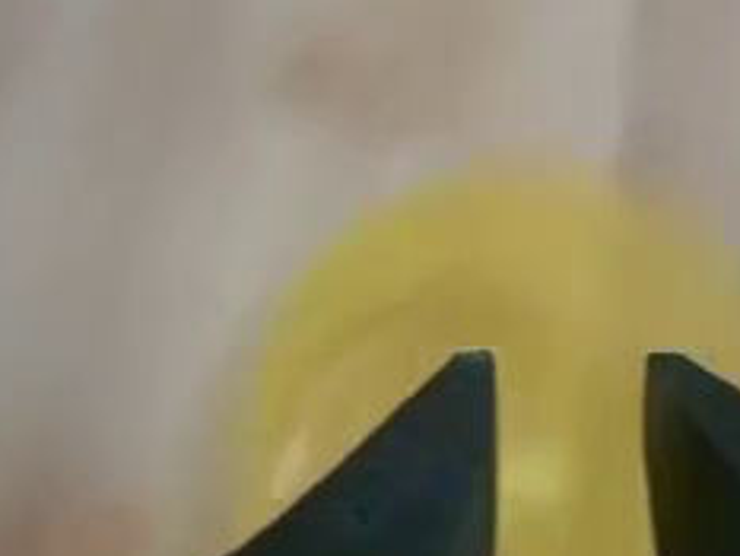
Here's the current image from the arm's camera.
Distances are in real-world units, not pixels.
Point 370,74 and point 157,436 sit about 0.108 m from each other.
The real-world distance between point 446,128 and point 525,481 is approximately 0.096 m.
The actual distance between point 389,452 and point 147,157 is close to 0.191 m.
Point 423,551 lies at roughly 0.066 m from the camera.
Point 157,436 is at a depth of 0.244 m.
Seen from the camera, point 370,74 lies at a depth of 0.277 m.
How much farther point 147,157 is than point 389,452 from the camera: 0.177 m.
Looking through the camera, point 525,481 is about 0.263 m away.
